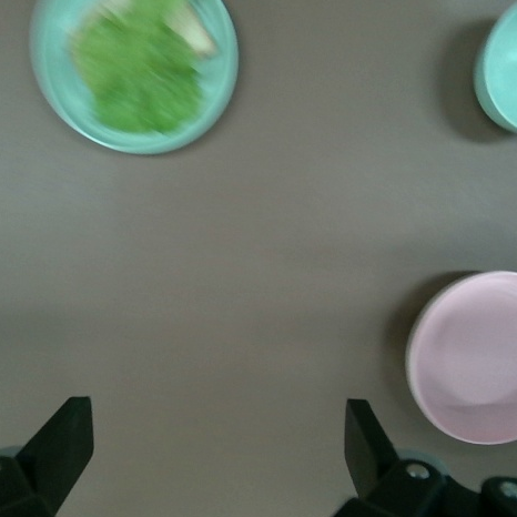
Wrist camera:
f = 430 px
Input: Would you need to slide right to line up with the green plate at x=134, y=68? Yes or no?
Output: no
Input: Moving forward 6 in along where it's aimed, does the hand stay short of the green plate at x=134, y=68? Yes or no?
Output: yes
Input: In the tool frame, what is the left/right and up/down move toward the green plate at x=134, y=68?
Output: 4.0 in left; 9.1 in up
